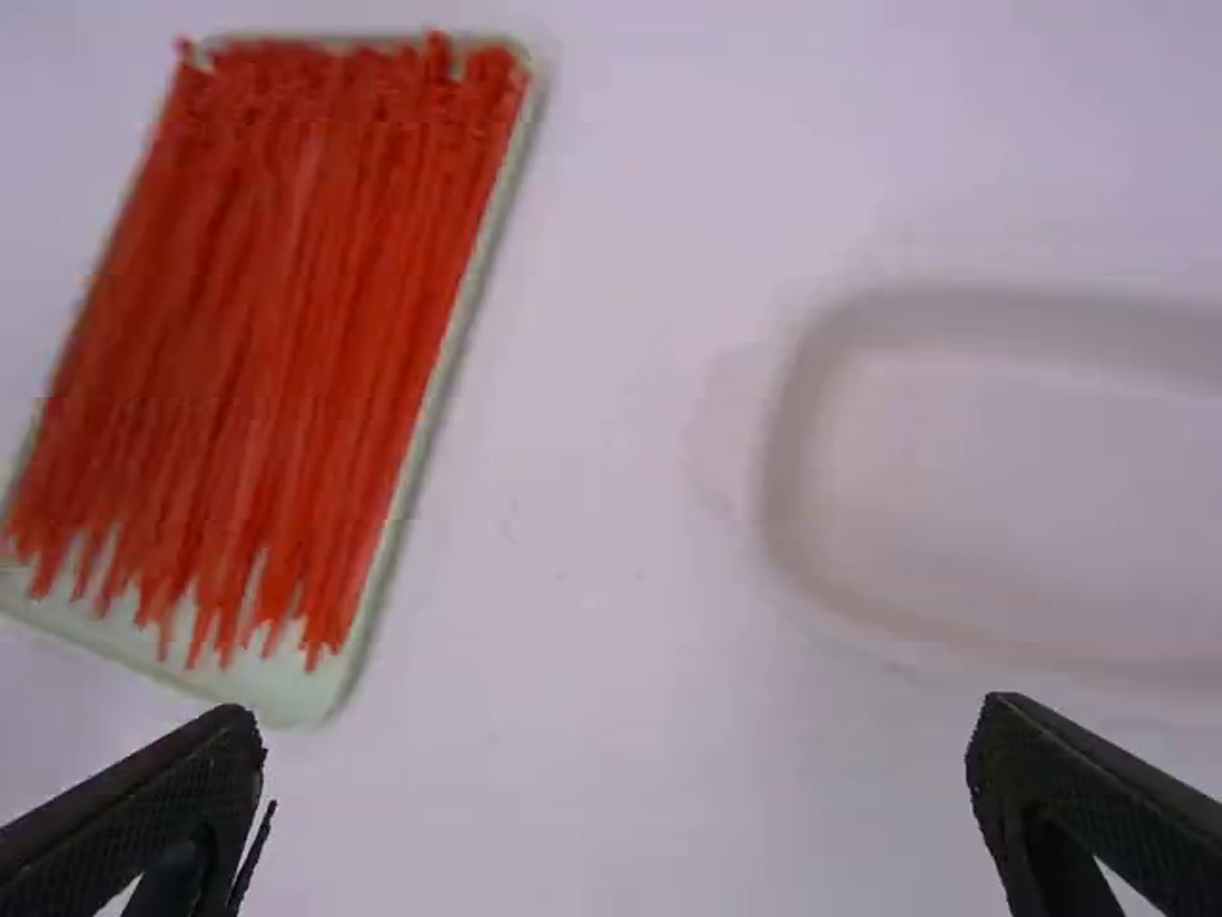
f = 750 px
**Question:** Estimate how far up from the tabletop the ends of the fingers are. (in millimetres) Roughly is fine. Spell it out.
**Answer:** Two hundred fourteen millimetres

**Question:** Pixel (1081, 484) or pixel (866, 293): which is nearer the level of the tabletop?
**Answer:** Pixel (1081, 484)

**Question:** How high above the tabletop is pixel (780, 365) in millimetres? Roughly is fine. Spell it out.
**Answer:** Forty-two millimetres

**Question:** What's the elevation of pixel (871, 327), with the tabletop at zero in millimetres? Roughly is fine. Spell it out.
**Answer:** Sixteen millimetres

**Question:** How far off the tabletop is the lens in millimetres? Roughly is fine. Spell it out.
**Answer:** Three hundred eleven millimetres

